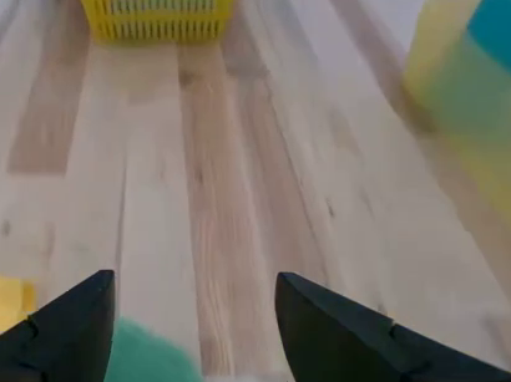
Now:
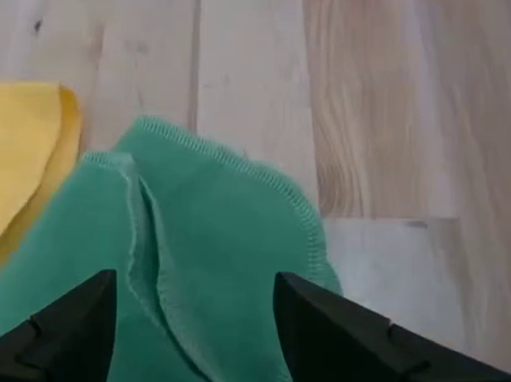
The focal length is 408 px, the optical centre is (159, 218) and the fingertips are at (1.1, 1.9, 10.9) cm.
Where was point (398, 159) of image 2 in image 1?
[251, 333]
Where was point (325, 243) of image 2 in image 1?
out of view
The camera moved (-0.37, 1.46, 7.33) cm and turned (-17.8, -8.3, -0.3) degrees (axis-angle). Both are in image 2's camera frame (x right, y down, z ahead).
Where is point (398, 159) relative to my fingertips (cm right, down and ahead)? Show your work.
Same point in image 1: (251, 333)
Lens distortion: small
With the camera's turn undone = (251, 333) rotated by (17.8, 8.3, 0.3) degrees = (311, 206)
Parallax in x = 311 - 398 = -87 px
Pixels from centre = 311 - 159 = 152 px
Depth = (focal length · move right - pixels from centre · move ahead) / parallax = (408 · (-0.37) - 152 · 7.33) / (-87) = (-150.96 - 1114.16) / (-87) = -1265.12 / (-87) = 14.5 cm
Right of the camera = (x - centre x) · depth / focal length = (398 - 159) · 14.5 / 408 = 8.5 cm
Down from the camera = (y - centre y) · depth / focal length = (159 - 218) · 14.5 / 408 = -2.1 cm
From the fingertips = (right, down, depth) - fingertips = (8.5, -2.1, 14.5) - (1.1, 1.9, 10.9) = (7.4, -4.0, 3.6) cm
If I closed now, would that point be between the fingertips? no
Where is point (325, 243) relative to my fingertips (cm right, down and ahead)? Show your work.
Same point in image 1: out of view, so can't triangulate
Depth ≈ 13.6 cm
Right of the camera = (x - centre x) · depth / focal length = (325 - 159) · 13.6 / 408 = 5.5 cm
Down from the camera = (y - centre y) · depth / focal length = (243 - 218) · 13.6 / 408 = 0.8 cm
From the fingertips = (right, down, depth) - fingertips = (5.5, 0.8, 13.6) - (1.1, 1.9, 10.9) = (4.4, -1.1, 2.7) cm
If I closed now, would that point be between the fingertips? no
